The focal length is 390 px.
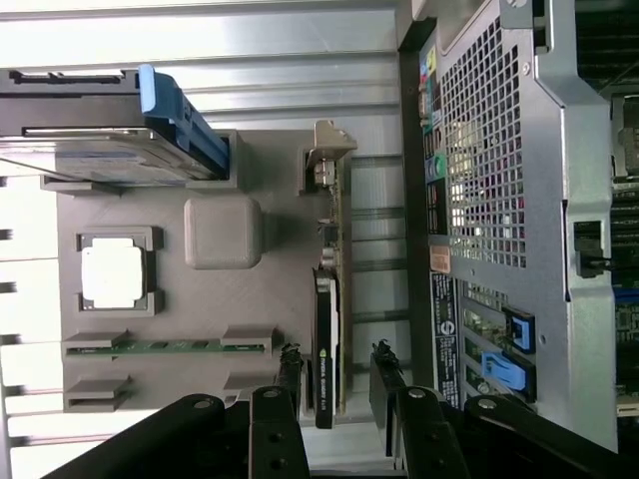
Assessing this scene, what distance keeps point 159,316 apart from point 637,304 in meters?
0.359

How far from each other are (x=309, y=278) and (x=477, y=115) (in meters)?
0.161

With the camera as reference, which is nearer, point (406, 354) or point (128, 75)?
point (128, 75)

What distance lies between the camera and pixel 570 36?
14.7 cm

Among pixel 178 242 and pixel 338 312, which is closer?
pixel 338 312

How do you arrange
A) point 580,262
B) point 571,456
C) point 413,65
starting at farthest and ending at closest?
point 413,65, point 580,262, point 571,456

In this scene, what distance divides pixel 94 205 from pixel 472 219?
261 millimetres

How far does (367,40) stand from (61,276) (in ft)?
0.954

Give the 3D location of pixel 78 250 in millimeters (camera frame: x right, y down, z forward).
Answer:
(-171, 5, 277)

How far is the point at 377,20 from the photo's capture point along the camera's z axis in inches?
11.65

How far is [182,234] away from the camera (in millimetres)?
293

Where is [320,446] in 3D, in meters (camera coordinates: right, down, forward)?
(0.002, 0.160, 0.308)

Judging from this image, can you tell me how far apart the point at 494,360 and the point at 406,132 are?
0.169 meters

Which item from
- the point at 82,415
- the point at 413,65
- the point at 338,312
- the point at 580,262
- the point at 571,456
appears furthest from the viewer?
the point at 82,415

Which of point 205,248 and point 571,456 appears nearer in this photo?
point 571,456

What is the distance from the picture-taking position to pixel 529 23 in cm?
14.6

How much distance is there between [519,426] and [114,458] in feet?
0.288

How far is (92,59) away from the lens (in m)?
0.294

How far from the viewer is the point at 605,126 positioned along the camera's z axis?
0.133 metres

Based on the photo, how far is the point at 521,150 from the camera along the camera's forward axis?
0.523ft

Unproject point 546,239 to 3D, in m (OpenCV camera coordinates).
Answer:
(0.085, -0.002, 0.146)

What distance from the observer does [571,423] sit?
0.137 meters

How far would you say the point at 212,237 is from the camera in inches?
6.04
